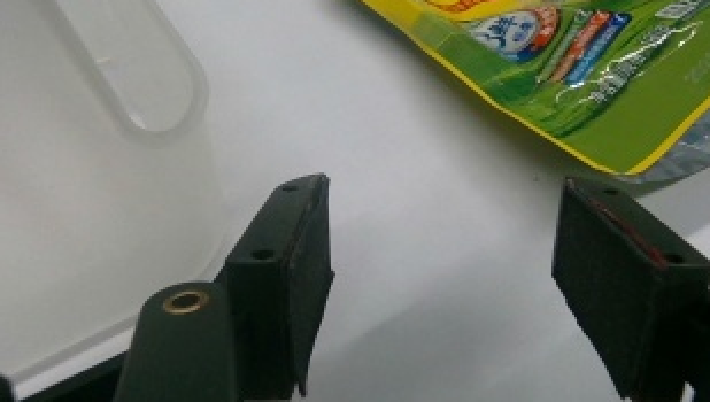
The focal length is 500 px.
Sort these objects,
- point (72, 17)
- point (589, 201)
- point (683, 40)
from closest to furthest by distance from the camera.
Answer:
point (589, 201)
point (683, 40)
point (72, 17)

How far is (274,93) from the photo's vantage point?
0.178 metres

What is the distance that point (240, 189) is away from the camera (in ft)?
0.493

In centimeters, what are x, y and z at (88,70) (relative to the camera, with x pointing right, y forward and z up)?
(-9.5, 18.6, 4.7)

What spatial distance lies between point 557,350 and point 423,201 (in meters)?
0.054

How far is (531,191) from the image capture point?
0.146 meters

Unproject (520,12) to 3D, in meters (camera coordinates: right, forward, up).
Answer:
(0.061, 0.177, 0.069)

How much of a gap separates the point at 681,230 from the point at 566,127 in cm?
4.6

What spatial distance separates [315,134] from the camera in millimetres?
164

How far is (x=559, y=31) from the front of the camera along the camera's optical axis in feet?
0.522

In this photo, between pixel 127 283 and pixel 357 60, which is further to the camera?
pixel 357 60

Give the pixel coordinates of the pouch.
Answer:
[584, 24]

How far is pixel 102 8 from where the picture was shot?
21.7cm

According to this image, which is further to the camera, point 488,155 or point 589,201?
point 488,155

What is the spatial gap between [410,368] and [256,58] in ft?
0.428

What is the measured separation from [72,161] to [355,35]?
11.0cm

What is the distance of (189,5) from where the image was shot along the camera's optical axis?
0.217m

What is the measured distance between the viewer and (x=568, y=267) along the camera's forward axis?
9.0 cm
